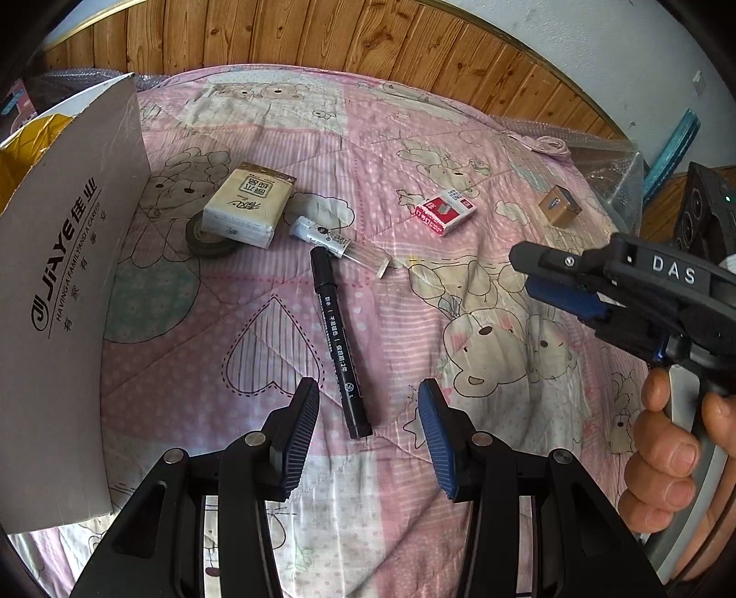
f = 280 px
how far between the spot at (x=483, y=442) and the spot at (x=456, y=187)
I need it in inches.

Roughly 12.3 inches.

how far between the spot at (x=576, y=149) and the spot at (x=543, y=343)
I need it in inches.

Roughly 27.2 inches.

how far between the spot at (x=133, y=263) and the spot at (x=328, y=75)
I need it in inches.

Roughly 18.1 inches.

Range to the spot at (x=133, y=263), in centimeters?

It's 16.5 centimeters away.

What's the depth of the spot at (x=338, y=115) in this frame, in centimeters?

32.7 centimeters or so.

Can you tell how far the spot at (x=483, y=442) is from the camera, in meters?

About 0.076 meters from the camera.

